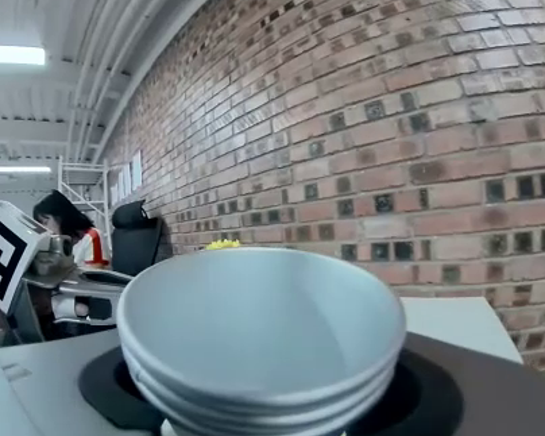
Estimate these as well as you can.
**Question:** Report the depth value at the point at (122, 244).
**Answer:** About 1133mm.

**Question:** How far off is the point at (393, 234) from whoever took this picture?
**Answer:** About 440mm.

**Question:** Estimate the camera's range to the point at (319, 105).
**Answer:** About 528mm.

